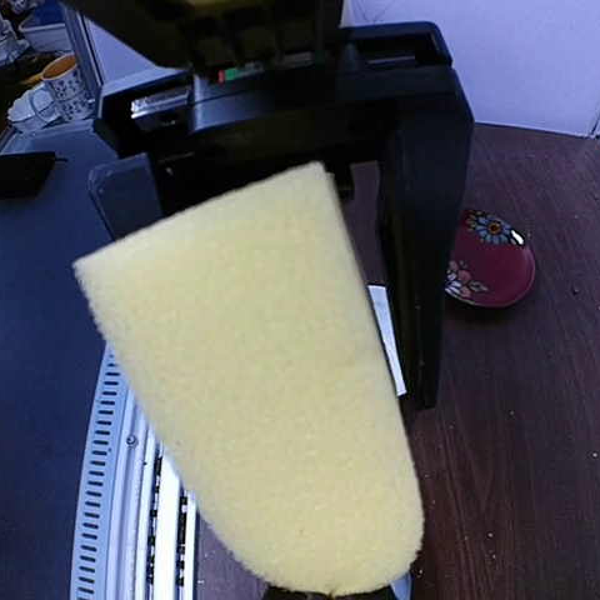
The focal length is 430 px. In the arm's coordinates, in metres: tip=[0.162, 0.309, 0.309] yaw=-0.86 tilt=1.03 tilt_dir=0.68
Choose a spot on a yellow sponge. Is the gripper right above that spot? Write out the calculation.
Yellow sponge: at (203, 330)
Where the gripper would land: (313, 549)
Offset right in the image ~ -0.021 m
Offset up in the image ~ 0.023 m
Image right, in the arm's axes = (cos(yaw), sin(yaw)) = (cos(-0.86), sin(-0.86)) = (0.652, -0.758)
Image up, in the arm's axes = (-sin(yaw), cos(yaw)) = (0.758, 0.652)
Move = offset right * image right + offset up * image up = -0.021 * (0.652, -0.758) + 0.023 * (0.758, 0.652) = (0.004, 0.031) m
Goal = tip + move = (0.162, 0.309) + (0.004, 0.031) = (0.166, 0.340) m
Distance to move = sqrt(0.004**2 + 0.031**2) = 0.031 m
Lined up (within 0.02 m)? 0.031 >= 0.02, so no
